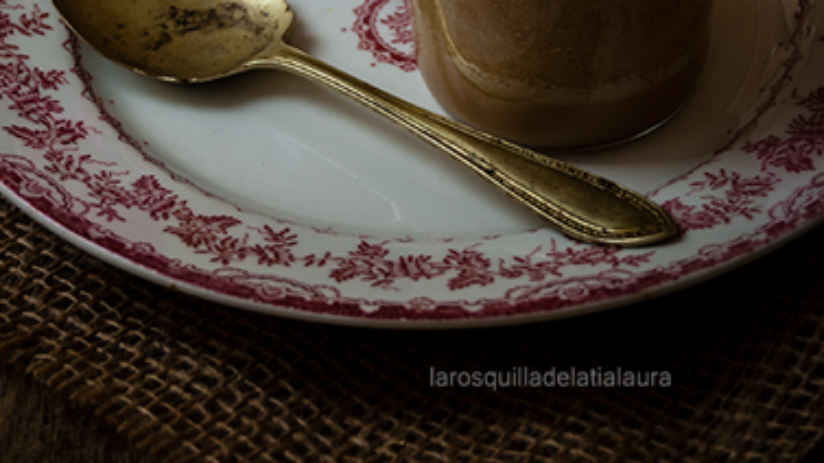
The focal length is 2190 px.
the spoon handle @ (505,164) length estimate:
8.9 cm
